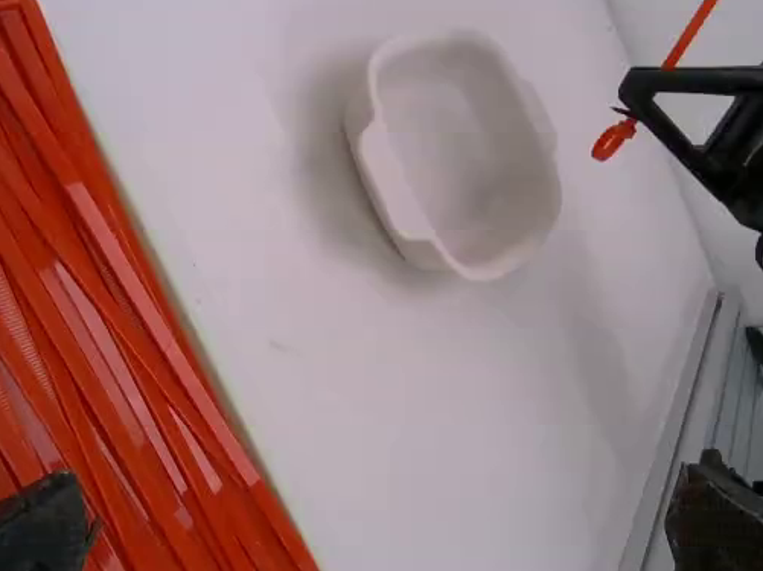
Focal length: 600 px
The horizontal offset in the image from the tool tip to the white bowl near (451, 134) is 5.2 cm right.
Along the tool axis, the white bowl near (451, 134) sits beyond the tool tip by 34.9 cm.
